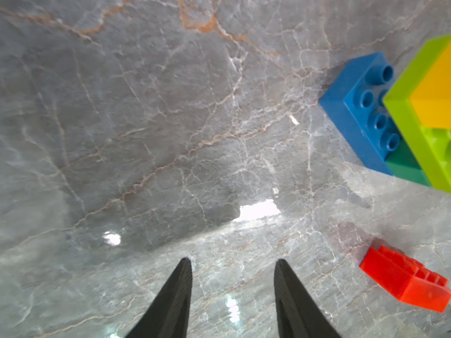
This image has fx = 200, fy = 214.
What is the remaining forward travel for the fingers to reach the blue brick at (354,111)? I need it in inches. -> ~1.6 inches.
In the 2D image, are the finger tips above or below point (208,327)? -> Above.
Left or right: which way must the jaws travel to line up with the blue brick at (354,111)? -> Right.
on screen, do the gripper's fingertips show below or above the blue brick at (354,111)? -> Below.
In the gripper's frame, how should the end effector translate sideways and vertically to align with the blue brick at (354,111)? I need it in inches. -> Right 2.6 inches, up 2.4 inches.
